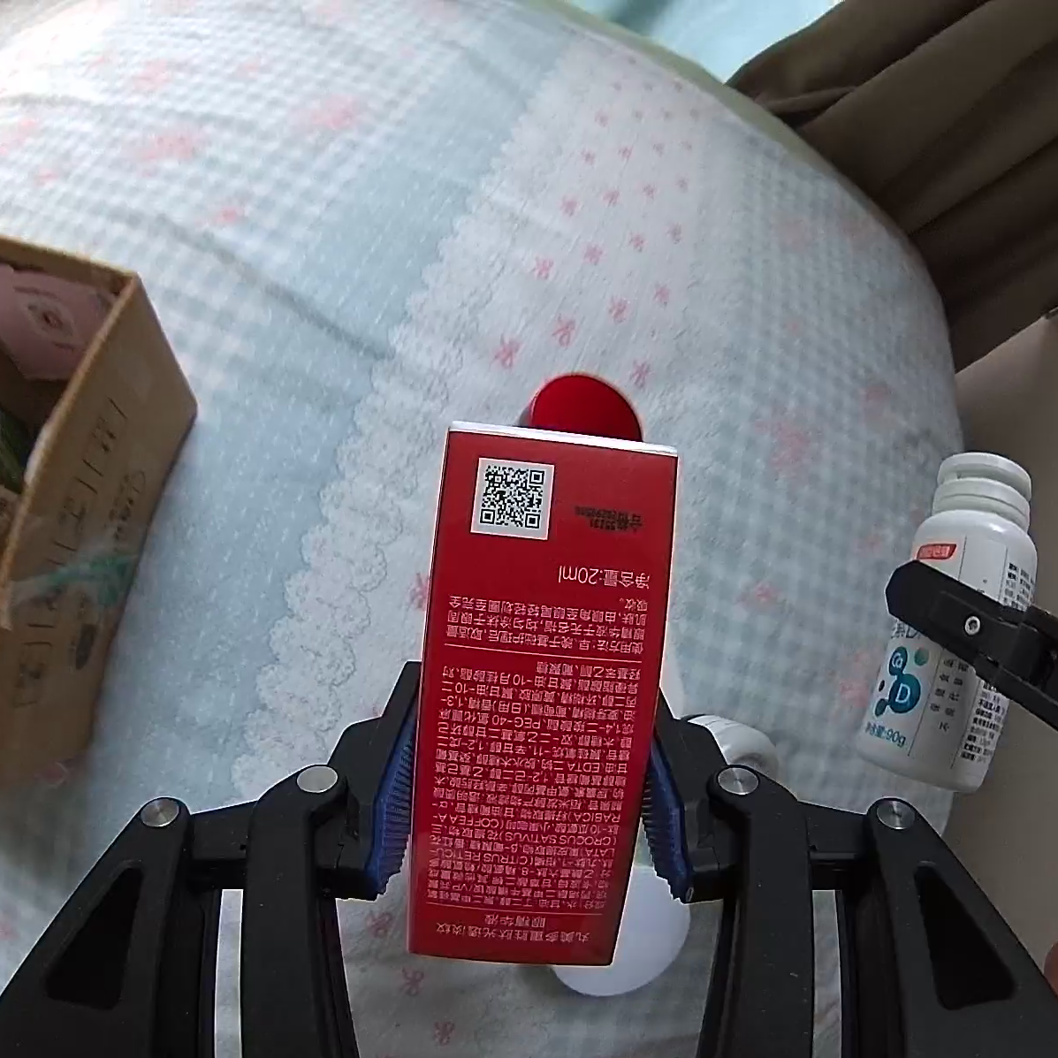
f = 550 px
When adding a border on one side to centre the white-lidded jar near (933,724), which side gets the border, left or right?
Right

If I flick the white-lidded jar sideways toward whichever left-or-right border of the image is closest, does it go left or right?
Right

